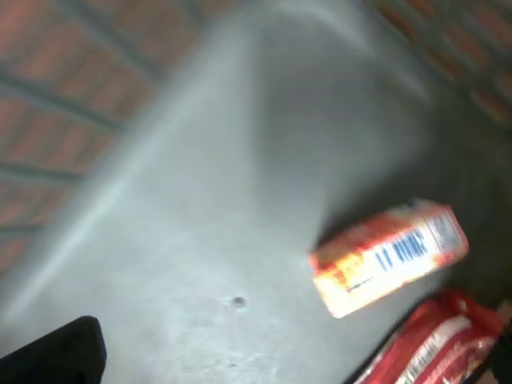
**Question:** Do you need to move left to be aligned with the orange foil packet?
**Answer:** no

**Question:** How much further along its pointing direction must the tool tip go to reach the level of the orange foil packet? [cm]
**Answer:** 9.7

